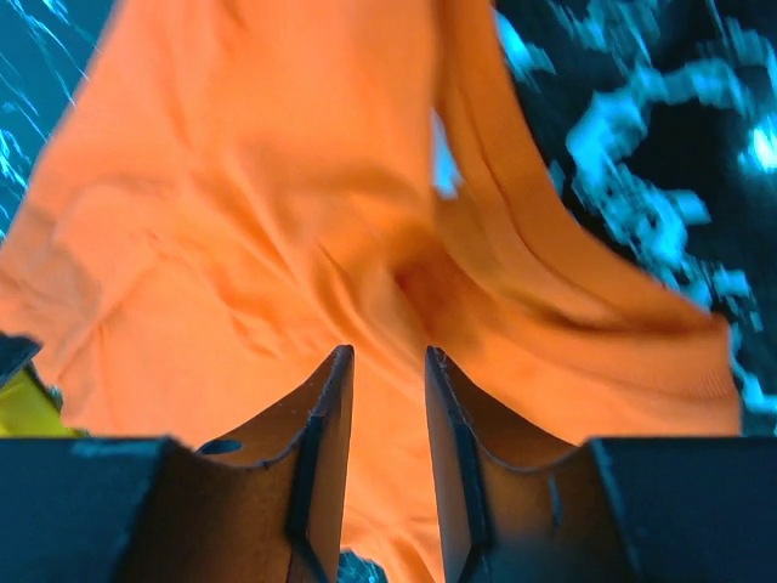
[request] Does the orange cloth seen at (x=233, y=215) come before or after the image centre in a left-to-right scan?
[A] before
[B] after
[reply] A
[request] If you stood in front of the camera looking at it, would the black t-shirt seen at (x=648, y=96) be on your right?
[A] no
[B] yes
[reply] A
